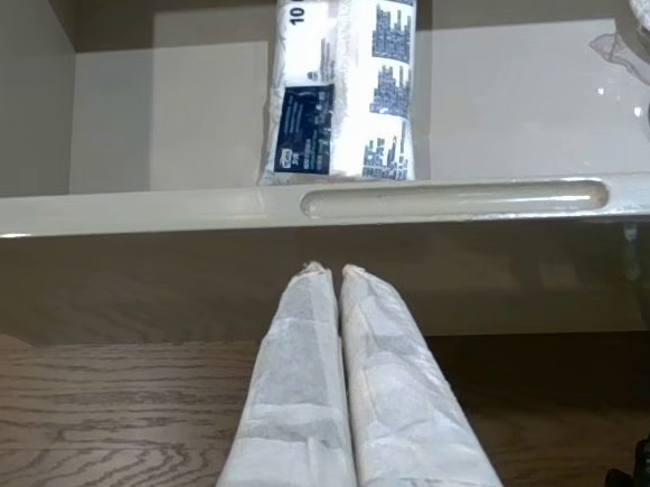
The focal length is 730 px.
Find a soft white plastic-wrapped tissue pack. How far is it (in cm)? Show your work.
Pixel: (341, 139)
Edges: (276, 59), (413, 65)
Size in pixels = √((413 − 276)² + (65 − 59)²) = 137 px
True size ≈ 9.7 cm
Distance from the camera = focal length × true size / size in pixels = 730 × 9.7 / 137 = 51.7 cm
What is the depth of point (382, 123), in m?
0.482
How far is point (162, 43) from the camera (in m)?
0.562
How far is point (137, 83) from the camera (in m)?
0.558
